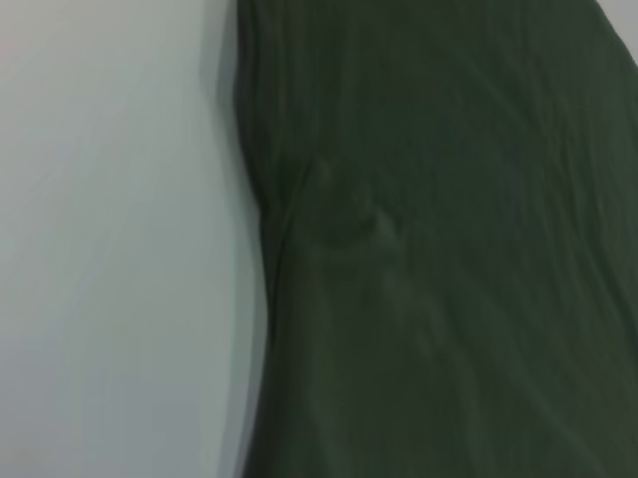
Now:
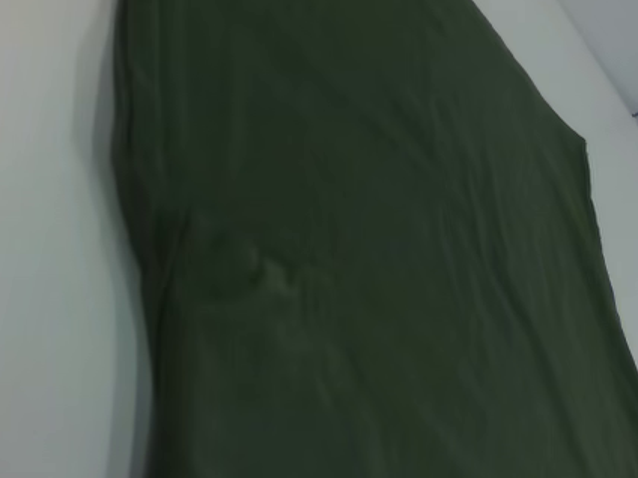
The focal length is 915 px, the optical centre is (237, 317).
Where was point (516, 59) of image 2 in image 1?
[615, 31]
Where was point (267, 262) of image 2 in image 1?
[378, 211]
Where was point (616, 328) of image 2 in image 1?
out of view
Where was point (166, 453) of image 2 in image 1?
[282, 386]
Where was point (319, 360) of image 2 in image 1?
[423, 312]
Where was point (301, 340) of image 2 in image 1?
[407, 291]
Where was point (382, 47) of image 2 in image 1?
[487, 9]
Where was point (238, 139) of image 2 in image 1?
[351, 90]
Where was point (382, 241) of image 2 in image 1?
[483, 202]
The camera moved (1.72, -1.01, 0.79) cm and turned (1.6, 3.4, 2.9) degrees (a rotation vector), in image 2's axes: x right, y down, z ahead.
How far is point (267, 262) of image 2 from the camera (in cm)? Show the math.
Same point in image 1: (378, 211)
Lens distortion: small
Corrected for the turn = (378, 211) rotated by (-1.6, -3.4, -2.9) degrees = (318, 232)
Shift in x = 318 − 267 = 51 px
Pixels from centre = 318 − 237 = 81 px
Depth = (focal length × move right − pixels from centre × move ahead) ÷ shift = (915 × 1.72 − 81 × 0.79) ÷ 51 = (1573.8 − 63.99) ÷ 51 = 1509.81 ÷ 51 = 29.6 cm
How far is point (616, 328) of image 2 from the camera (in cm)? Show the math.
Same point in image 1: out of view, so can't triangulate
Depth by eye ≈ 64.7 cm
